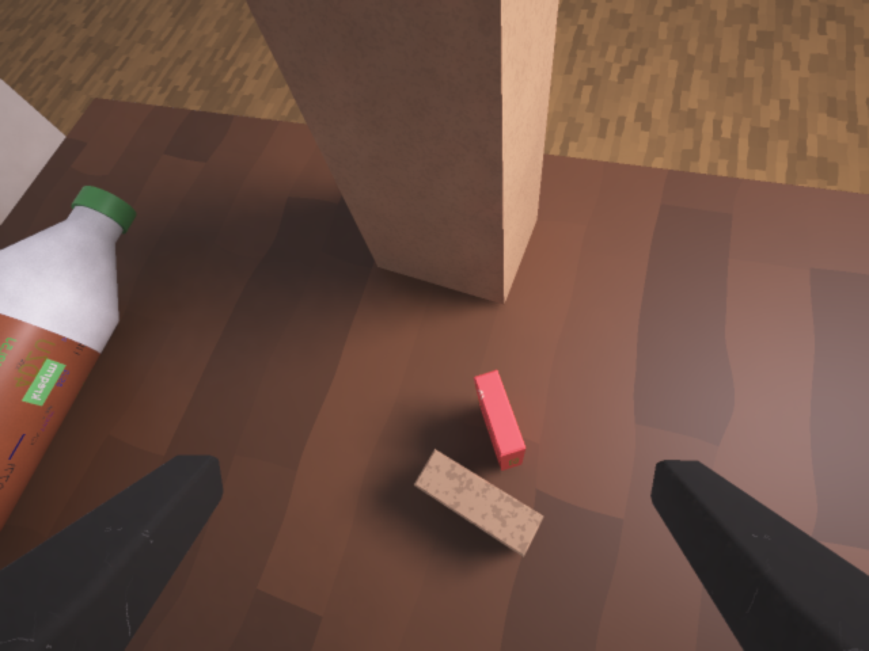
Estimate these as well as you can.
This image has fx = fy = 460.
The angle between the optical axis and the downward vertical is 25°.
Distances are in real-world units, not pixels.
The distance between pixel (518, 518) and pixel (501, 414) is 41 millimeters.
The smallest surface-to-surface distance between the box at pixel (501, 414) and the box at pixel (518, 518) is 10 millimeters.
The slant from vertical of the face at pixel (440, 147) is 0°.
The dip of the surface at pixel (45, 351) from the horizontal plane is 71°.
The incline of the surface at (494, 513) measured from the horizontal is 0°.
